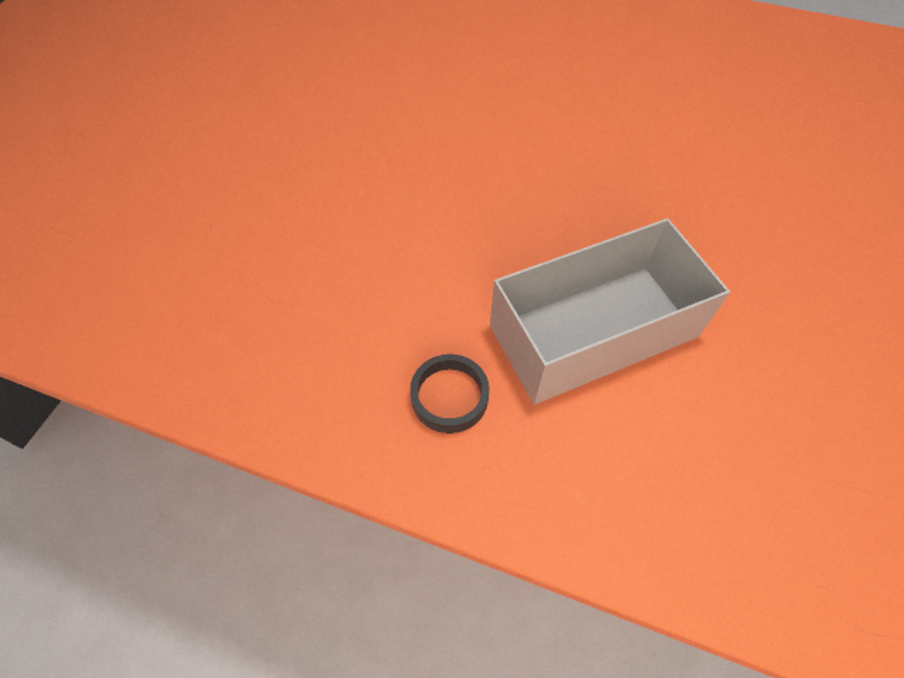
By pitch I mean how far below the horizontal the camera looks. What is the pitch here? Roughly 59°.
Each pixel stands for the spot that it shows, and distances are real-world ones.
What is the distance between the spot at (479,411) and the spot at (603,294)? Roughly 250 mm.
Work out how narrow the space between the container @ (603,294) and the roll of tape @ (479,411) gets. Roughly 42 mm.
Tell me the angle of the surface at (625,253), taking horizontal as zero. Roughly 90°.
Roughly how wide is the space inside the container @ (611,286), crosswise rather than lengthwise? Roughly 117 mm.
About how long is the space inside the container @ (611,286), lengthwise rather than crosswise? Roughly 233 mm.
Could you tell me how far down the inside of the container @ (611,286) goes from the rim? Roughly 95 mm.
